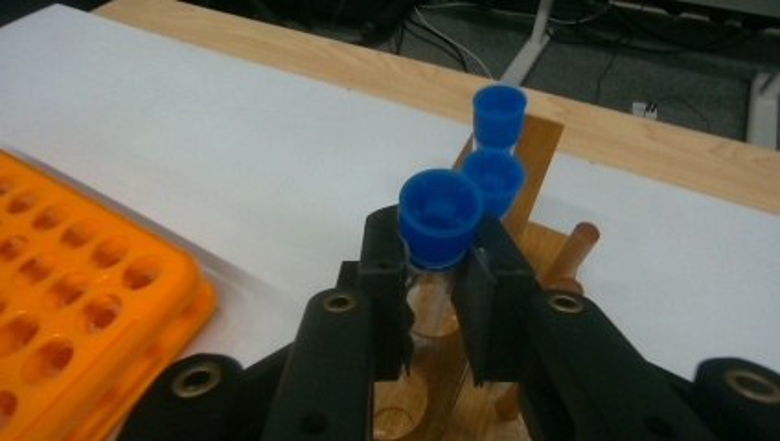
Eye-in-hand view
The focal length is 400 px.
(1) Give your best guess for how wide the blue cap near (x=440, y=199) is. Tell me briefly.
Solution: The blue cap near (x=440, y=199) has a width of 1.6 centimetres.
